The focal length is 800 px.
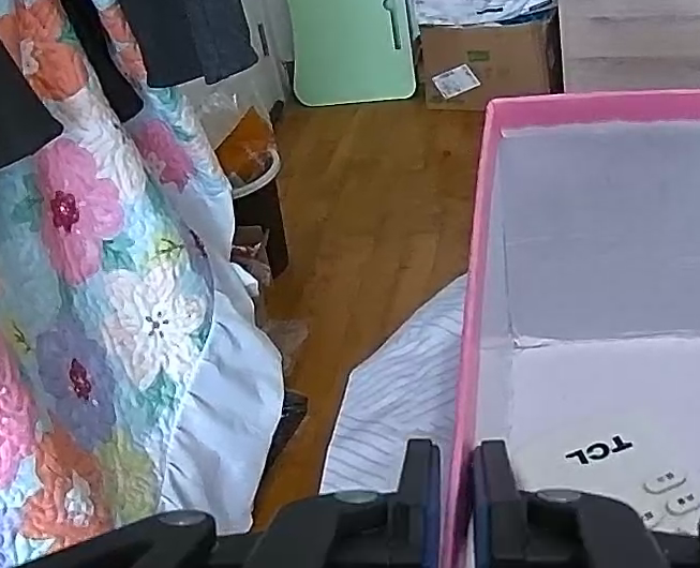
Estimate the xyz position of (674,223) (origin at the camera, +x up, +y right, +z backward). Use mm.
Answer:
(22, 119, -278)

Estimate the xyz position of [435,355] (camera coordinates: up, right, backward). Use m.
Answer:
(-0.029, 0.035, -0.331)

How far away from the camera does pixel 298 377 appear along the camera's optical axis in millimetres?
1435

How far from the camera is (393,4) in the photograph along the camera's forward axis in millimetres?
2210

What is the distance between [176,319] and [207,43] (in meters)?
0.36

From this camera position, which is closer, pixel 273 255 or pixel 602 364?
pixel 602 364

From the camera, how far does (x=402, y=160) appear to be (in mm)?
2051

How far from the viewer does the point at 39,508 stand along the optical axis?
0.73 meters

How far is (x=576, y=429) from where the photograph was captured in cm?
28.3

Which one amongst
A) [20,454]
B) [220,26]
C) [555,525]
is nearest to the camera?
[555,525]

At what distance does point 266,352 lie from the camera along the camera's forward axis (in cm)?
113.3

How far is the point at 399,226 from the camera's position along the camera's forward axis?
1.80 meters

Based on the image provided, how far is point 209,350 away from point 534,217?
0.80 meters

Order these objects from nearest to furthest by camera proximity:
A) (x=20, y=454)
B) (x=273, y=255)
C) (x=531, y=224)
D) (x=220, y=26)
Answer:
(x=531, y=224) < (x=20, y=454) < (x=220, y=26) < (x=273, y=255)

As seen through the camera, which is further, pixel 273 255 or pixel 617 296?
pixel 273 255

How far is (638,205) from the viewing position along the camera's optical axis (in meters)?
0.28

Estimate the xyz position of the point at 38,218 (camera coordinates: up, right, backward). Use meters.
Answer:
(0.073, -0.357, -0.864)

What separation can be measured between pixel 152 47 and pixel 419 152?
1.27 metres

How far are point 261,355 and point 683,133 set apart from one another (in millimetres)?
915

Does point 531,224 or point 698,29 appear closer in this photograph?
point 531,224

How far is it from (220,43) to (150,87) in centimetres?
15.0

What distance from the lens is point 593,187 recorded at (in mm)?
276
